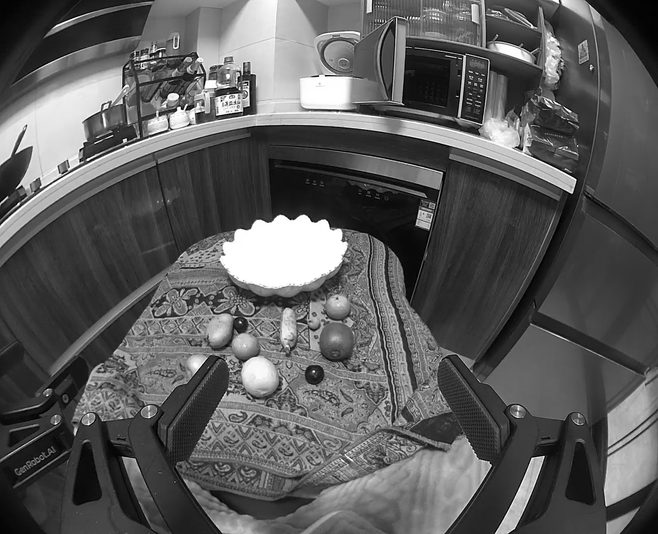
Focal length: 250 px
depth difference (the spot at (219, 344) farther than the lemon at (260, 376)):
7 cm
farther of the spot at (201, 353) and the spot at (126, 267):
the spot at (126, 267)
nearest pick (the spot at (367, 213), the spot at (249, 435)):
the spot at (249, 435)
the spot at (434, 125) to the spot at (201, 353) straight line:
70 cm
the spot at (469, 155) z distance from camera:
49 cm
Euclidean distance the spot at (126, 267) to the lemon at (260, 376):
54 cm
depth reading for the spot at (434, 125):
49 cm
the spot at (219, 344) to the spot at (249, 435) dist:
16 cm
